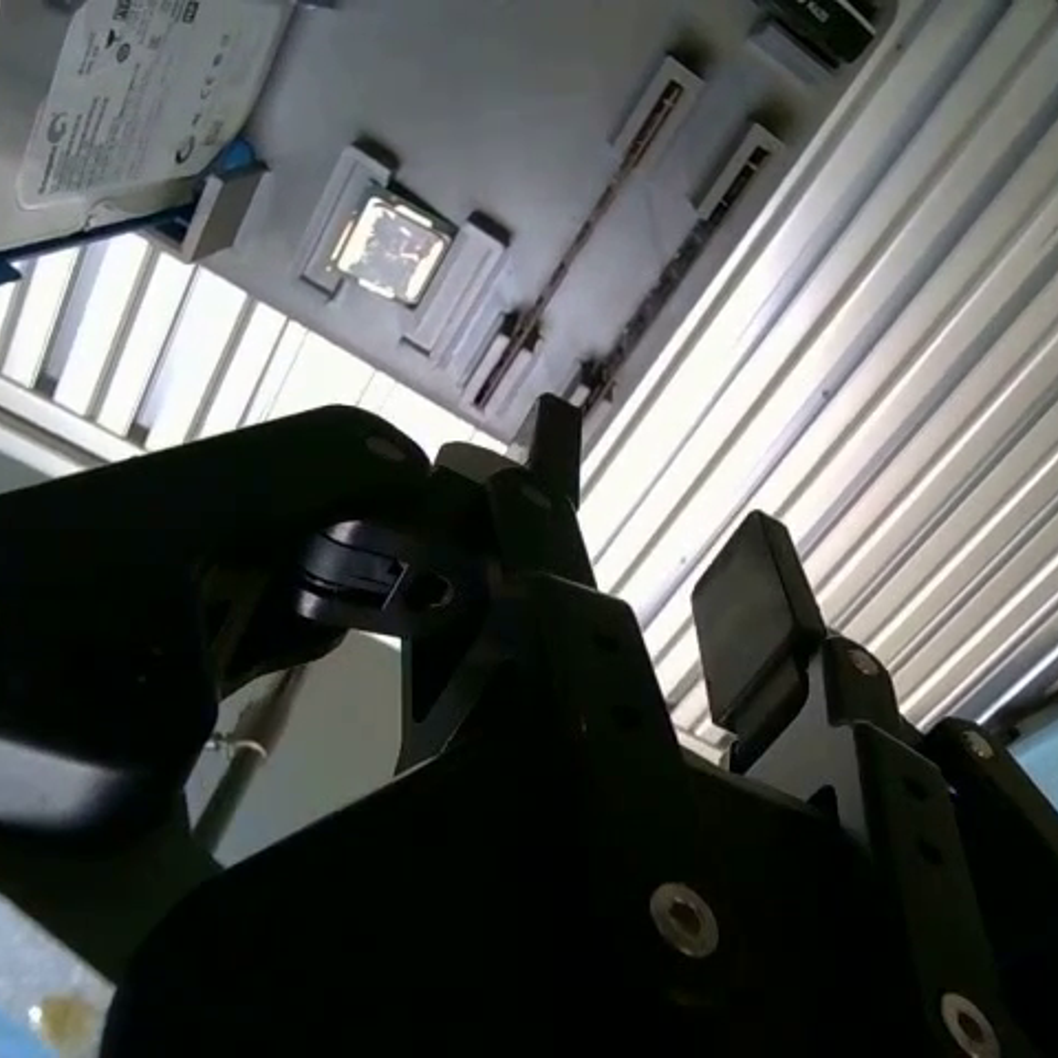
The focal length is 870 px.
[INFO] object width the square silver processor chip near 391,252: 3.5 centimeters
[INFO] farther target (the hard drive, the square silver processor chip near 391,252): the square silver processor chip
